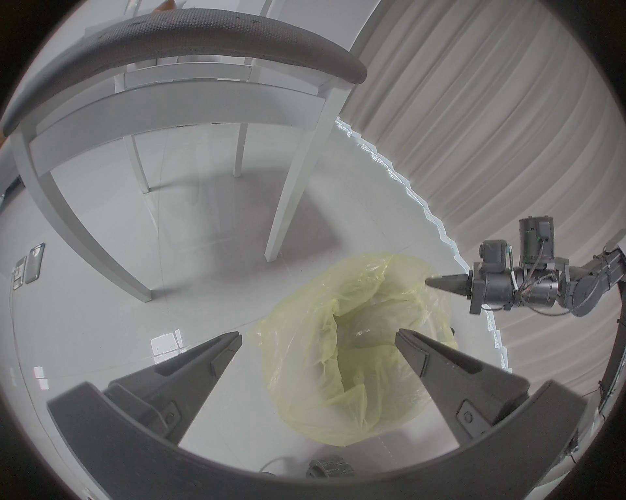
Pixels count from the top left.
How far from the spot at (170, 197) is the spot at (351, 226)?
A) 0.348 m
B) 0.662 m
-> B)
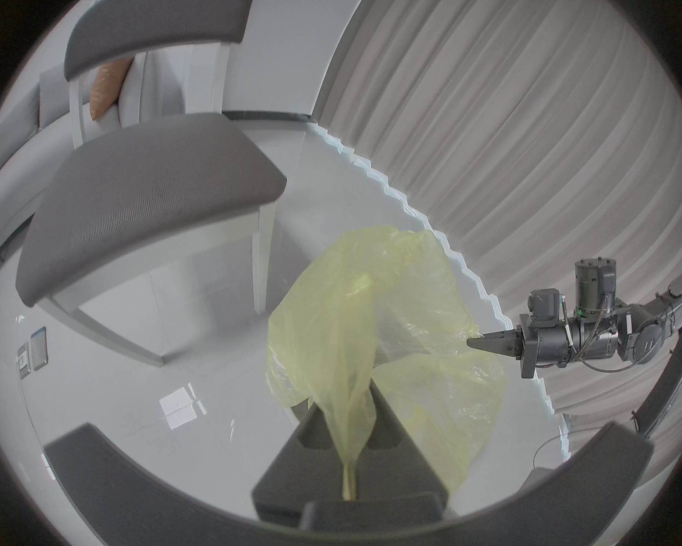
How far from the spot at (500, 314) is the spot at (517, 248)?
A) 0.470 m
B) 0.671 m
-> A)
